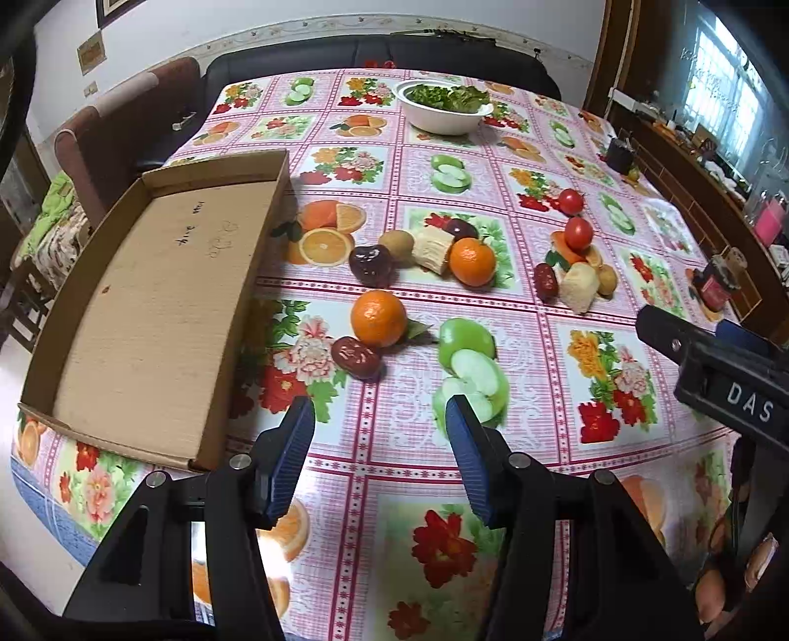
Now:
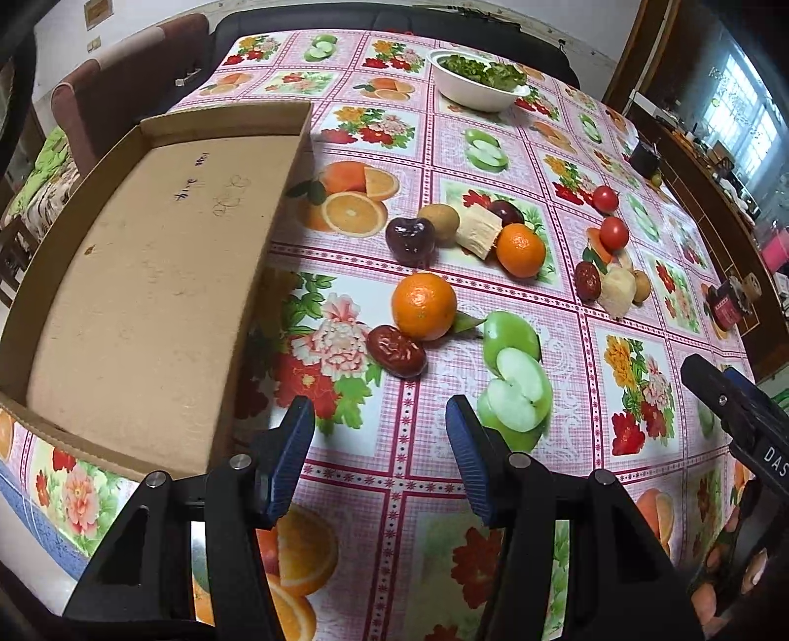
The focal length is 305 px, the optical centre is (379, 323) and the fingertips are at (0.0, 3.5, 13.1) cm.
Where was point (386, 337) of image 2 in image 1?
[345, 345]
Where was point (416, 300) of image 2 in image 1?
[367, 312]
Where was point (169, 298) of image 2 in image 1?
[174, 326]
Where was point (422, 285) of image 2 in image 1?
[371, 300]
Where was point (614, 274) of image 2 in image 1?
[573, 272]
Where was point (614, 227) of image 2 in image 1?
[577, 227]
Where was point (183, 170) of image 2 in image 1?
[182, 218]
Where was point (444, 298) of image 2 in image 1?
[390, 309]
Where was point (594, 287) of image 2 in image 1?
[551, 286]
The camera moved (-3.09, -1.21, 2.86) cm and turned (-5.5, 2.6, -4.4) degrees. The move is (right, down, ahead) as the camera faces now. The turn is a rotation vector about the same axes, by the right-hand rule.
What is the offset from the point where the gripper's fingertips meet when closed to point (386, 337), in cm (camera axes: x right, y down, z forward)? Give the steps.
Match in image 1: (345, 345)
Lens distortion: small
Corrected for the turn = (345, 345) rotated by (5.5, -2.6, 4.4) degrees = (331, 313)
Shift in x = 331 − 386 = -55 px
Pixels from centre = 331 − 379 = -48 px
Depth = (focal length × move right − pixels from centre × move ahead) ÷ shift = (305 × (-3.09) − (-48) × 2.86) ÷ (-55) = (-942.45 − (-137.28)) ÷ (-55) = -805.17 ÷ (-55) = 14.6 cm
Right of the camera = (x − centre x) × depth ÷ focal length = (386 − 379) × 14.6 ÷ 305 = 0.3 cm
Down from the camera = (y − centre y) × depth ÷ focal length = (337 − 323) × 14.6 ÷ 305 = 0.7 cm
Offset = (right, down, depth) − fingertips = (0.3, 0.7, 14.6) − (0.0, 3.5, 13.1) = (0.3, -2.8, 1.5) cm
Between the fingers? no
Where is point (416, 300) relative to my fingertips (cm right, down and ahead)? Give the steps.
Match in image 1: (367, 312)
Lens distortion: small
Corrected for the turn = (367, 312) rotated by (5.5, -2.6, 4.4) degrees = (355, 281)
Shift in x = 355 − 416 = -61 px
Pixels from centre = 355 − 379 = -24 px
Depth = (focal length × move right − pixels from centre × move ahead) ÷ shift = (305 × (-3.09) − (-24) × 2.86) ÷ (-61) = (-942.45 − (-68.64)) ÷ (-61) = -873.81 ÷ (-61) = 14.3 cm
Right of the camera = (x − centre x) × depth ÷ focal length = (416 − 379) × 14.3 ÷ 305 = 1.7 cm
Down from the camera = (y − centre y) × depth ÷ focal length = (300 − 323) × 14.3 ÷ 305 = -1.1 cm
Offset = (right, down, depth) − fingertips = (1.7, -1.1, 14.3) − (0.0, 3.5, 13.1) = (1.7, -4.6, 1.2) cm
Between the fingers? no
